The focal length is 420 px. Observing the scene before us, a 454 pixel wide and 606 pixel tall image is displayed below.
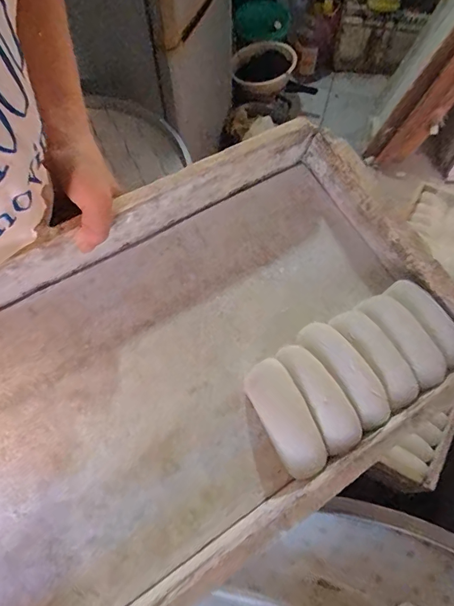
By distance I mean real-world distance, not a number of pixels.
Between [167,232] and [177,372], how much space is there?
0.141m

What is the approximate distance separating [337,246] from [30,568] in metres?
0.399

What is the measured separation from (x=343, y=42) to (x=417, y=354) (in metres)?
1.855

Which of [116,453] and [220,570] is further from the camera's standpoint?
[116,453]

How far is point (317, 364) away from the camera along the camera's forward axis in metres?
0.366

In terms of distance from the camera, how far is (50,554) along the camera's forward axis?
32.5cm

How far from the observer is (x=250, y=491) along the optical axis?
0.354m

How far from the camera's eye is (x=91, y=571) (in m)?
0.324

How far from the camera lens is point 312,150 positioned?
45.4cm

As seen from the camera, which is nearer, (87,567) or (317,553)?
(87,567)

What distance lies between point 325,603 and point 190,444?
0.196 metres

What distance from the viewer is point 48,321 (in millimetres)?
377

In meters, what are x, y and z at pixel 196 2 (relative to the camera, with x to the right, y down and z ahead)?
(-0.078, -0.783, 1.104)

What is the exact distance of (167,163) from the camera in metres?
1.253

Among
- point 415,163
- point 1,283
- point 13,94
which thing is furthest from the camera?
point 415,163

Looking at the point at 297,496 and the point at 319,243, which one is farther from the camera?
the point at 319,243

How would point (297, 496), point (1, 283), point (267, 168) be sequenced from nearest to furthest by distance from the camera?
point (297, 496)
point (1, 283)
point (267, 168)

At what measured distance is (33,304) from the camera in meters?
0.379

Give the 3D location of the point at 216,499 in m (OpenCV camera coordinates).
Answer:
(-0.009, 0.163, 0.350)

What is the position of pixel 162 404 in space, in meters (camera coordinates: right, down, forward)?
(-0.058, 0.090, 0.376)

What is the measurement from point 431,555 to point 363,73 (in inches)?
78.05

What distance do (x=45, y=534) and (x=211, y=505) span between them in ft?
0.430

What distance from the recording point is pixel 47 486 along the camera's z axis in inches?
13.30
